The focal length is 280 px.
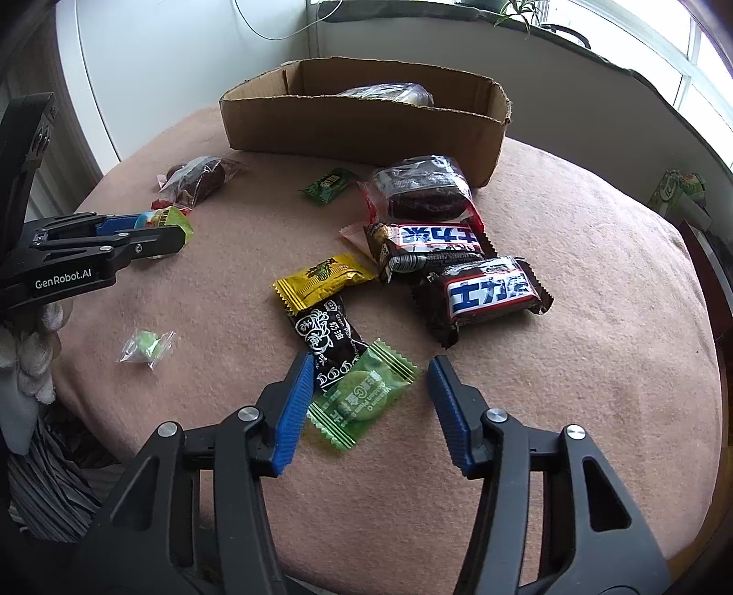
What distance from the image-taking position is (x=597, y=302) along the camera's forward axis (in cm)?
14.6

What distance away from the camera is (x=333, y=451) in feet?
0.34

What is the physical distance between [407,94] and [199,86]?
44.8 cm

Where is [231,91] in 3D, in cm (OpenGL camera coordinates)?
(-13.9, 20.1, -20.8)

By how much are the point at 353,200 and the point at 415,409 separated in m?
0.14

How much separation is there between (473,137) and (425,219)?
0.08m

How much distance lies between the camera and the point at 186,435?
0.07m

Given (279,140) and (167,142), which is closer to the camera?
(279,140)

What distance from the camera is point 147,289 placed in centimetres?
14.7

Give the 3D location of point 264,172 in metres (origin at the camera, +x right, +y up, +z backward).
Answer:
(-0.091, 0.102, -0.219)

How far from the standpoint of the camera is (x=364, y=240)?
0.545 ft

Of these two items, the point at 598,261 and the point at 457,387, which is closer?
the point at 457,387

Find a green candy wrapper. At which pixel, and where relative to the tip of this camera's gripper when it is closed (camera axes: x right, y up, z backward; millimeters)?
(362,398), offset (-4, -8, 20)

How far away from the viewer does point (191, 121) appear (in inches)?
13.01

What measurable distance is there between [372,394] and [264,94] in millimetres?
331

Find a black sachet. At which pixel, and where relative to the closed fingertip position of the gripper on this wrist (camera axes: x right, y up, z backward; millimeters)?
(328, 339), offset (-19, 15, 6)

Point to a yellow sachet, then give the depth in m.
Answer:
[321,277], 0.140 m

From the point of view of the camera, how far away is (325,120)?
0.19 m

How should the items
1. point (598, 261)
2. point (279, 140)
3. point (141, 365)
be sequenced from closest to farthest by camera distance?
point (141, 365) → point (598, 261) → point (279, 140)

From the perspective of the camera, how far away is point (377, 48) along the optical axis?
1.773 feet
